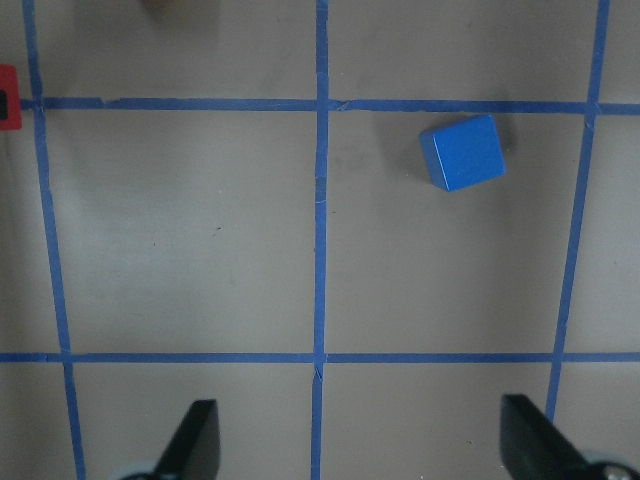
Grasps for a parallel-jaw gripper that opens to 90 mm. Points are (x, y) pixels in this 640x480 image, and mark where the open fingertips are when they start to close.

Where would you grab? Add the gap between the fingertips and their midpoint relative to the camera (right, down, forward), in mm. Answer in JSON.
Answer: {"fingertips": [[444, 110], [471, 190]], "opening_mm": 72, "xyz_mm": [115, -75, 394]}

